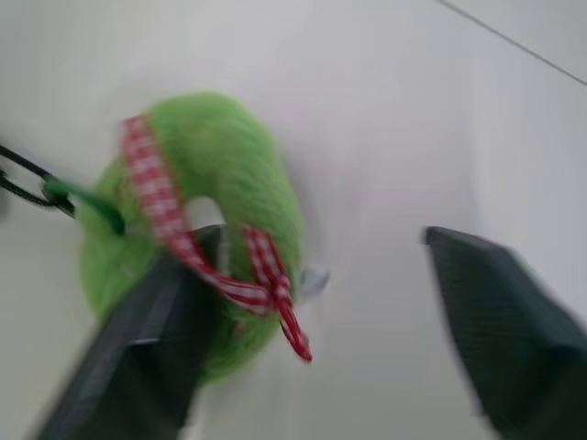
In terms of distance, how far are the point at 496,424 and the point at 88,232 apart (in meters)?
0.10

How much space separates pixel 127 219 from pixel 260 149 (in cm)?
3.7

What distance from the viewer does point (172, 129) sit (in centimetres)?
9.3

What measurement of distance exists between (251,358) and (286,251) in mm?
29

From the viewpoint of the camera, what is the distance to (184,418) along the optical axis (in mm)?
69

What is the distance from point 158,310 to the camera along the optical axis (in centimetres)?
6.2

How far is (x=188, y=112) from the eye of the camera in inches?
3.77

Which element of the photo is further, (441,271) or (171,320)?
(441,271)

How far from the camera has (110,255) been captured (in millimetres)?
92

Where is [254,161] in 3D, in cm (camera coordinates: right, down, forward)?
(-0.8, -1.4, 9.0)

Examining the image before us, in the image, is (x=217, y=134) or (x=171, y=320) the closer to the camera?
(x=171, y=320)

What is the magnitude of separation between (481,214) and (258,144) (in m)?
0.11

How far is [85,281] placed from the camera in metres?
0.10

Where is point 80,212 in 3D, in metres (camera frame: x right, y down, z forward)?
(-0.057, -0.002, 0.099)

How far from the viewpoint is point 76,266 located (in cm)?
10.6

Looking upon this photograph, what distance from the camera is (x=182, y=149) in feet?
0.30

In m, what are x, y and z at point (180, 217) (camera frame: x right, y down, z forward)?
(-0.023, 0.000, 0.077)

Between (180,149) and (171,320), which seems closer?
(171,320)

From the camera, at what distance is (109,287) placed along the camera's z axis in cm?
9.2

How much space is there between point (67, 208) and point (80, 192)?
1.9 cm
